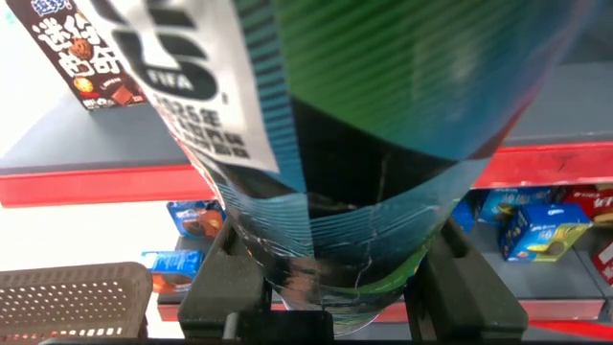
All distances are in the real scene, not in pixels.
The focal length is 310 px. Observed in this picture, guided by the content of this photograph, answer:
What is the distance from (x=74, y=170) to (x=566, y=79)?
526mm

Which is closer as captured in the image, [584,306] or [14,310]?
[14,310]

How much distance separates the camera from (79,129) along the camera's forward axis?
350 mm

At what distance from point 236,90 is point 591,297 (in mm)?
777

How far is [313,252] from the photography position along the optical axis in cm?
5.8

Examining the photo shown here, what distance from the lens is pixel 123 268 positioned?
27.9 centimetres

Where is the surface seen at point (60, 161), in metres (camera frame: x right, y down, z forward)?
(-0.256, -0.011, 0.319)

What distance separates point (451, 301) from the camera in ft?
0.221

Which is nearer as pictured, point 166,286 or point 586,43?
point 586,43

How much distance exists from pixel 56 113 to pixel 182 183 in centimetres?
20.5

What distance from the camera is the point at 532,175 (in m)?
0.299

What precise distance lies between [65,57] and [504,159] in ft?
1.476

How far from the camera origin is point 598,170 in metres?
0.293

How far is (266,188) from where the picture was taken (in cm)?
4.6

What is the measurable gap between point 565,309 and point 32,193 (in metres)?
0.833

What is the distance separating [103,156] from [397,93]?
36.0cm

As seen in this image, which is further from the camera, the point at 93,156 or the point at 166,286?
the point at 166,286

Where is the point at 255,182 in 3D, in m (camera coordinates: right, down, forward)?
(-0.008, 0.001, 0.046)

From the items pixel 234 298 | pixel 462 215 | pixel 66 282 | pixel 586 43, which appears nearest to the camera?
pixel 234 298

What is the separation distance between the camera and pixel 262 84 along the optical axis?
0.109 feet

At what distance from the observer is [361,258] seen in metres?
0.060

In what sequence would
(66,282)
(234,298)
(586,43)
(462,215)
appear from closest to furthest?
(234,298), (66,282), (586,43), (462,215)

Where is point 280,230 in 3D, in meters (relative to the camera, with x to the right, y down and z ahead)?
(-0.005, 0.010, 0.055)
